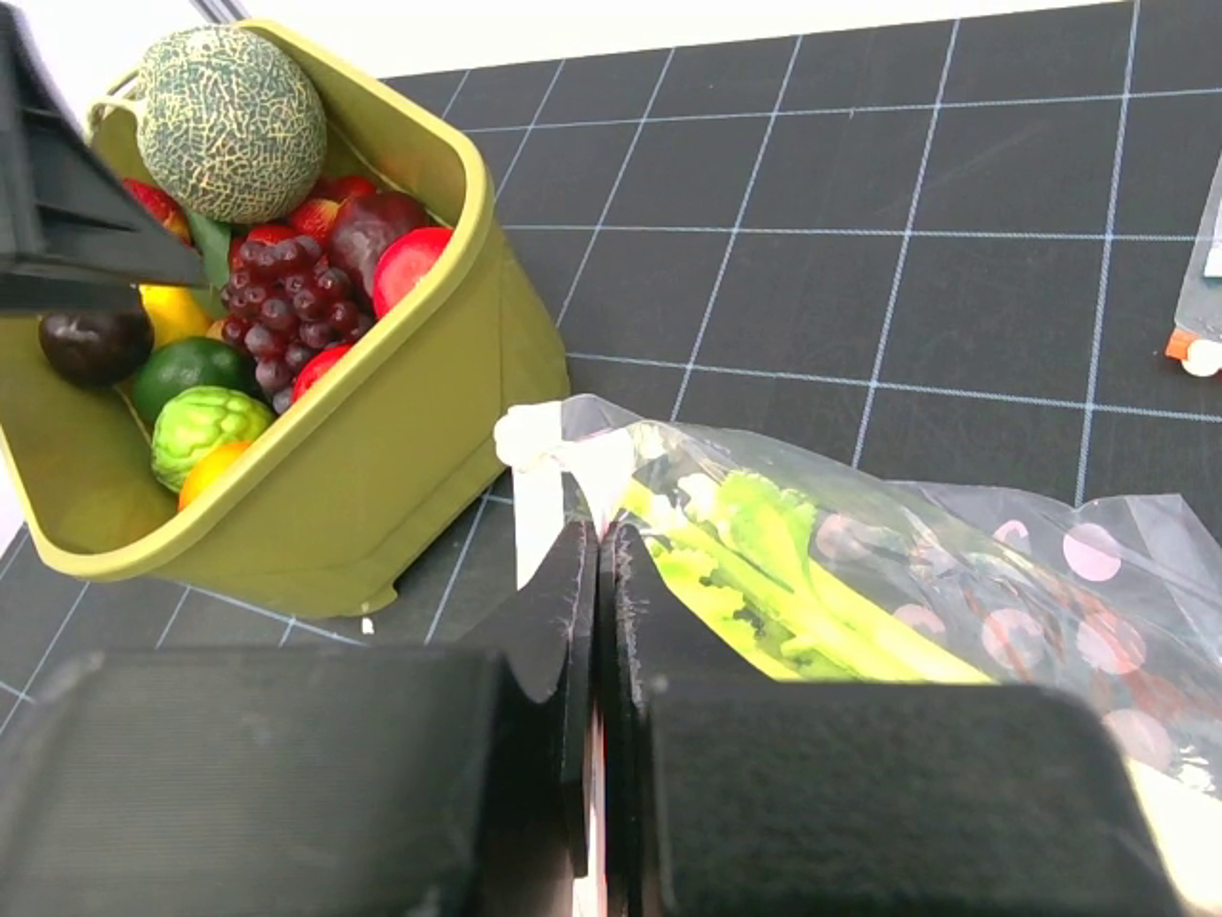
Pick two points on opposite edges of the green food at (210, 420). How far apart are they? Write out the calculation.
Physical size ≈ 6.6 cm
Endpoints: (153, 459), (248, 395)
Apparent size = √((248 − 153)² + (459 − 395)²) = 115 px
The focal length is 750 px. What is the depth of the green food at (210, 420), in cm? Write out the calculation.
Distance from the camera = focal length × physical size / apparent size = 750 × 6.6 / 115 = 43.0 cm
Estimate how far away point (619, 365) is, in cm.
47.8
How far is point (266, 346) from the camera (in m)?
0.463
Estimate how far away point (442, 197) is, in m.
0.466
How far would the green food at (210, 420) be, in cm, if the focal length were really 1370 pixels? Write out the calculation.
Distance from the camera = focal length × physical size / apparent size = 1370 × 6.6 / 115 = 78.6 cm
